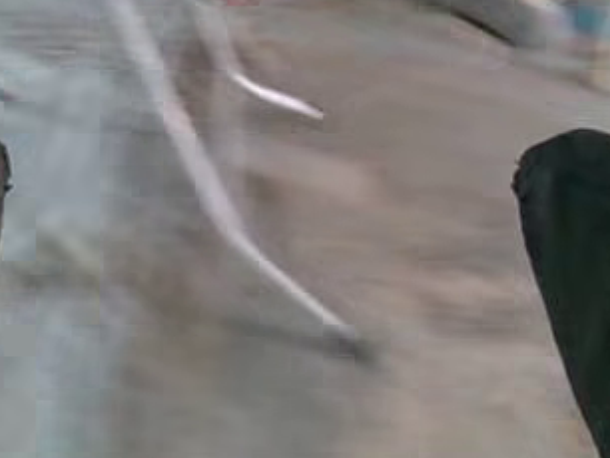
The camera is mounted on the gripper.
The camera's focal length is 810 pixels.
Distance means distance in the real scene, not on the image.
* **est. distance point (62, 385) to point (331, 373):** 0.345 m
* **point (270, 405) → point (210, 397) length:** 0.075 m
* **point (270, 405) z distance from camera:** 1.033 m
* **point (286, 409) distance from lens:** 1.032 m
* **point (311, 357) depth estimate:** 1.103 m
